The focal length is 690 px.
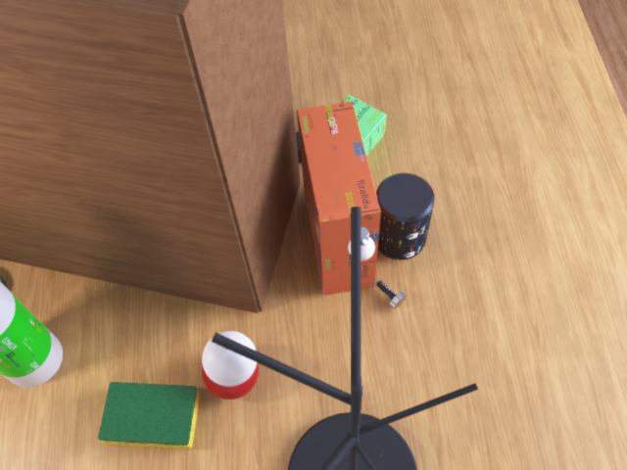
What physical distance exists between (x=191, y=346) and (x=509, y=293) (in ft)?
1.395

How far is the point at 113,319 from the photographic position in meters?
0.926

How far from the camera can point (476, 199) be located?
0.996 meters

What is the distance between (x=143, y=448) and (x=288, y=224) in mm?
354

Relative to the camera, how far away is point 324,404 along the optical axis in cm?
85.8

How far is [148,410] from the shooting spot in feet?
2.745

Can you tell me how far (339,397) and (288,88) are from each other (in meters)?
0.428

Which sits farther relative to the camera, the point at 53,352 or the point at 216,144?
the point at 53,352

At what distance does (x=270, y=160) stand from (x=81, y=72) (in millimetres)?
293

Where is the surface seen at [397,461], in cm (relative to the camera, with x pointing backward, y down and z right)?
(-80.8, 26.4, 9.7)

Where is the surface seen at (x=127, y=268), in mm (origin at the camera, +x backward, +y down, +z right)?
(-894, 44, -239)

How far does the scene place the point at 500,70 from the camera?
111.4 centimetres

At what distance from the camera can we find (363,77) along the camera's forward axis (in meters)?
1.117

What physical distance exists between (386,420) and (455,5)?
82.1 centimetres

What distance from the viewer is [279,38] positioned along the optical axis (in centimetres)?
74.5

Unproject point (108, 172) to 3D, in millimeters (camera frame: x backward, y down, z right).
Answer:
(-686, -61, -203)

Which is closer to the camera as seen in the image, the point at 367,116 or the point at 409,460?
the point at 409,460

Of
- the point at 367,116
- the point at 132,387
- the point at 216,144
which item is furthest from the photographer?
the point at 367,116

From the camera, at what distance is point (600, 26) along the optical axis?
2332 mm

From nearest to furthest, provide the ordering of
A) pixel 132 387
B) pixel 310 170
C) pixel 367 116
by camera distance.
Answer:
pixel 310 170 < pixel 132 387 < pixel 367 116

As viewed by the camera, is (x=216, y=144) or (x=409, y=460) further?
(x=409, y=460)

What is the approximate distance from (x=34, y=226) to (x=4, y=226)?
0.173 feet

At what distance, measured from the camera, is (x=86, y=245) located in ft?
2.820
